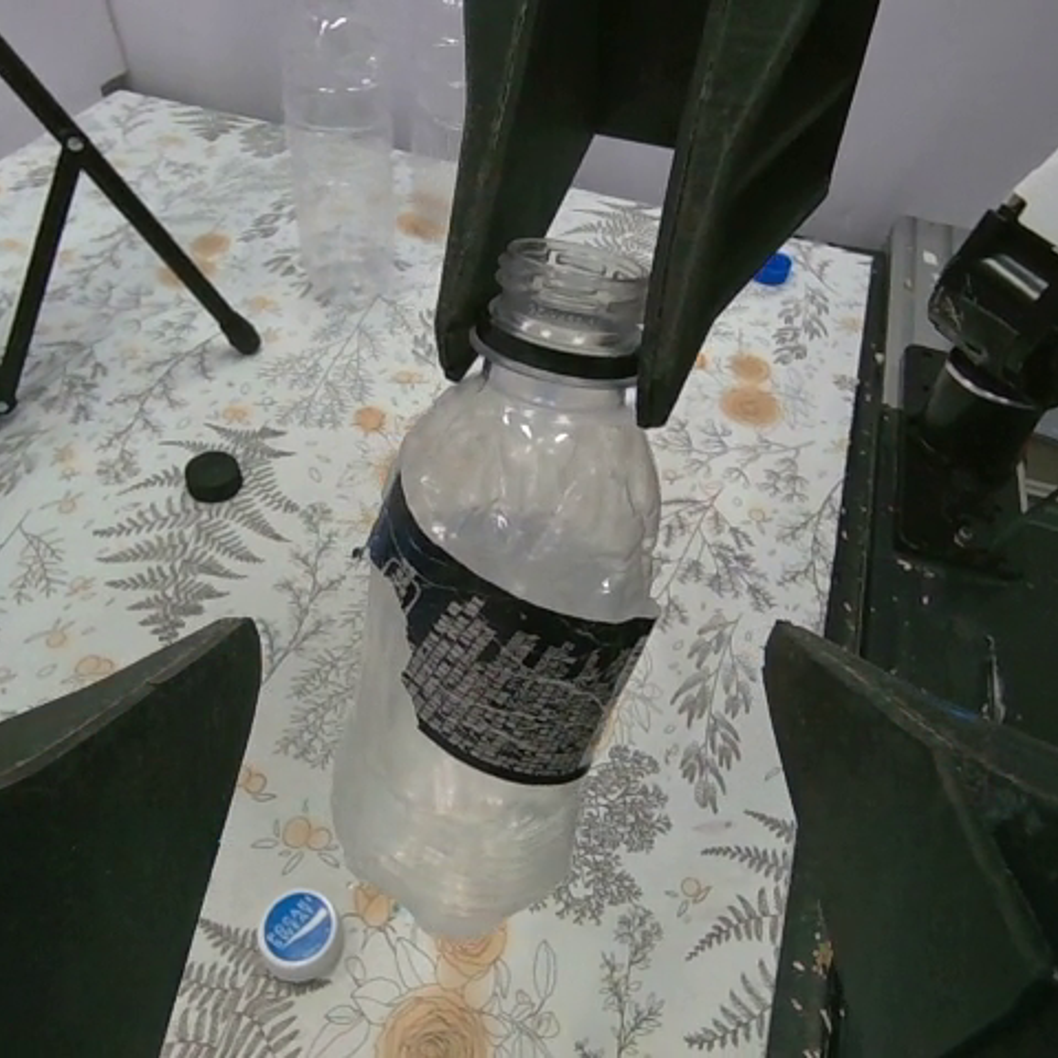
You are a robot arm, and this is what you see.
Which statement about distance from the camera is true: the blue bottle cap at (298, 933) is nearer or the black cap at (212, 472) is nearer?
the blue bottle cap is nearer
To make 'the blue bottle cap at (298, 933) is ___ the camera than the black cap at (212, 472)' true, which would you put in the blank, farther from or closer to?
closer to
